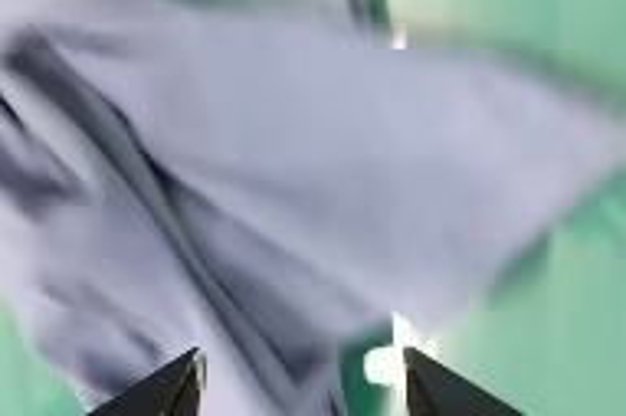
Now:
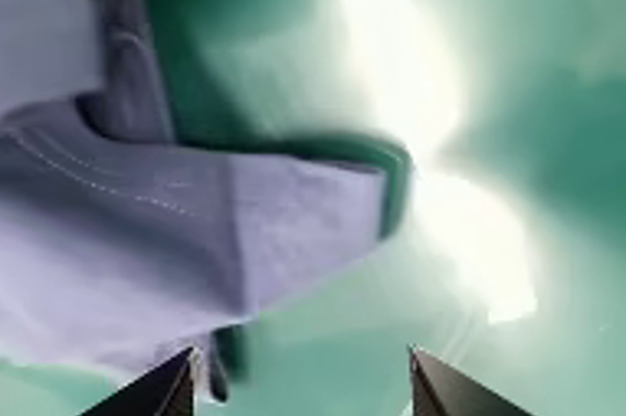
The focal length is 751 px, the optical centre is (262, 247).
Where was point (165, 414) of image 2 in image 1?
on the gripper
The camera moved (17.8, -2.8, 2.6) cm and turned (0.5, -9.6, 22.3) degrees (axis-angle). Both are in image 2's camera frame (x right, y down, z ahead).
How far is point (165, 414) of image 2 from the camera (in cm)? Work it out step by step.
Same point in image 1: it moves with the camera, so can't triangulate
Depth ≈ 16.3 cm
